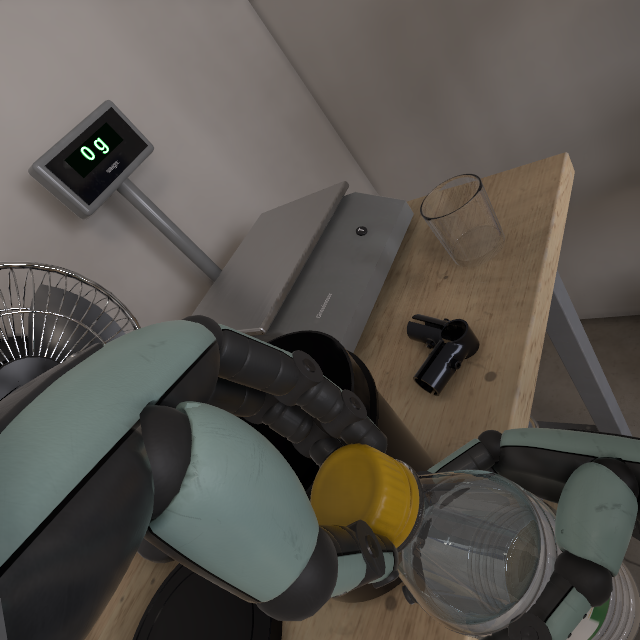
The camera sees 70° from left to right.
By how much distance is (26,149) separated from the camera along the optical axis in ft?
2.404

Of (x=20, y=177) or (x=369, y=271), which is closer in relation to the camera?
(x=369, y=271)

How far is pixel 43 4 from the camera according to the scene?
2.523 feet

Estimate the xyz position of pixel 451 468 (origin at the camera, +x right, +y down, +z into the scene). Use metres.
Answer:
(0.061, 0.069, 0.211)

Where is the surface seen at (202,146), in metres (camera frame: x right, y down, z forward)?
(-0.251, -0.371, 0.972)

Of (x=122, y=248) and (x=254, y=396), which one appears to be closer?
(x=254, y=396)

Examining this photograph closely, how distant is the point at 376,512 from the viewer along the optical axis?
12.9 cm

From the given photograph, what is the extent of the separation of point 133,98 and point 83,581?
990 millimetres

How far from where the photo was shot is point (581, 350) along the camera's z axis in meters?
0.804

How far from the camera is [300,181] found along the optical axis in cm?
117.7

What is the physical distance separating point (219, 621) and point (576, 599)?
40.5cm

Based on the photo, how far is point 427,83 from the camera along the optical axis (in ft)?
3.567

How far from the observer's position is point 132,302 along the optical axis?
0.836 metres

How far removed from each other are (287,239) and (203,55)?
1.800 feet

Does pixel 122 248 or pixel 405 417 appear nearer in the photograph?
pixel 405 417

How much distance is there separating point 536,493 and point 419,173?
1.206 meters

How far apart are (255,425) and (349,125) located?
1.032 m

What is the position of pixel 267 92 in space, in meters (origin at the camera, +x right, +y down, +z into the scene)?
(-0.129, -0.561, 1.120)

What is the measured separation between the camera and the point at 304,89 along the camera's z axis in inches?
47.93

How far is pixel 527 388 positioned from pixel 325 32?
100.6cm

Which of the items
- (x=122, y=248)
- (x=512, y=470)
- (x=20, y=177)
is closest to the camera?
(x=512, y=470)

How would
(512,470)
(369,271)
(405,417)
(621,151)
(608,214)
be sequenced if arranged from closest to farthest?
(512,470) < (405,417) < (369,271) < (621,151) < (608,214)

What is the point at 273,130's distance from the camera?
1124 mm
